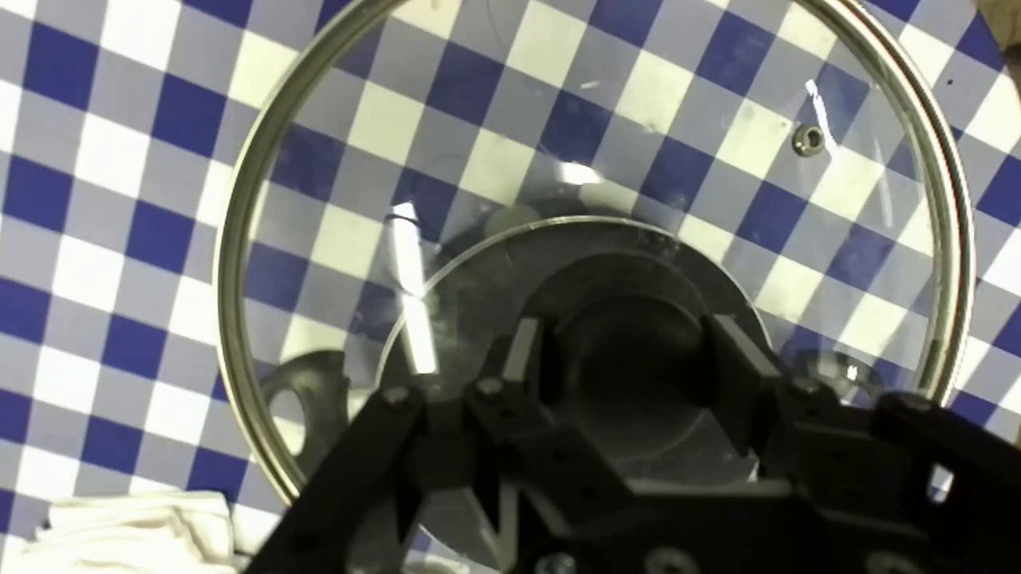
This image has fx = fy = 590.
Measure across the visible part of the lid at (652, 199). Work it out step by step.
True span ≈ 23.6 cm
Opposite edges: (217, 266), (955, 153)
Apparent span = √((955 − 217)² + (266 − 153)²) = 747 px
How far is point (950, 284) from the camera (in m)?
0.194
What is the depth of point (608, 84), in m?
0.397
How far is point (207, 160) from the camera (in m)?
0.397
